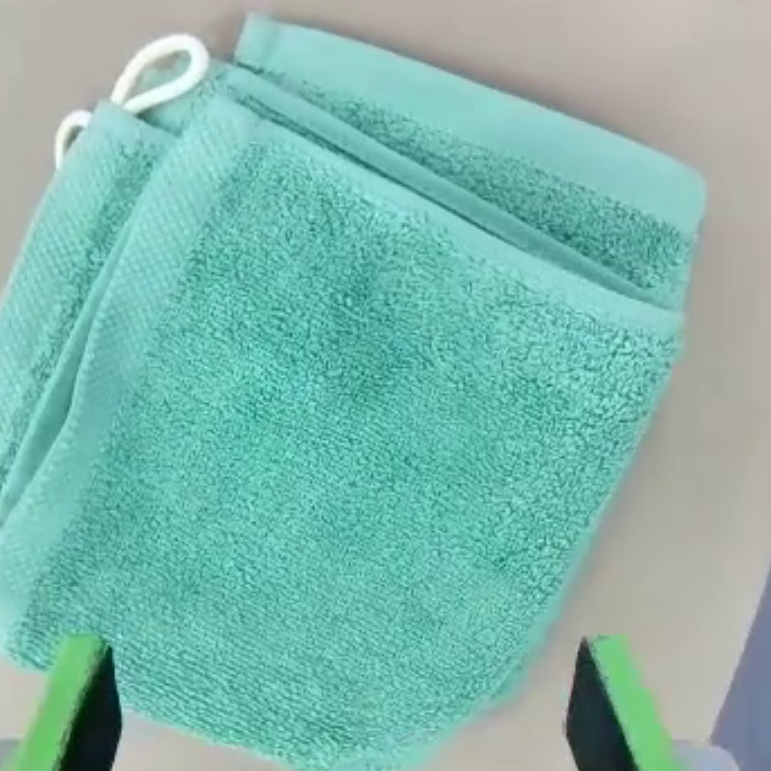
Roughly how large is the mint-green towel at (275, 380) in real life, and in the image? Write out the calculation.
Actual size ≈ 19.7 cm
Edge pixels: (15, 270), (598, 517)
Size in the image = √((598 − 15)² + (517 − 270)²) = 633 px
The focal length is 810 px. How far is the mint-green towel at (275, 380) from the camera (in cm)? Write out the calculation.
Distance from the camera = focal length × actual size / size in the image = 810 × 19.7 / 633 = 25.2 cm
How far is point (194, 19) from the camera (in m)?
0.243
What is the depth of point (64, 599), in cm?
23.3
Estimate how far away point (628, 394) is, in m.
0.231
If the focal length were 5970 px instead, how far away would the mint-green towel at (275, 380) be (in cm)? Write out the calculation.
Distance from the camera = focal length × actual size / size in the image = 5970 × 19.7 / 633 = 185.8 cm
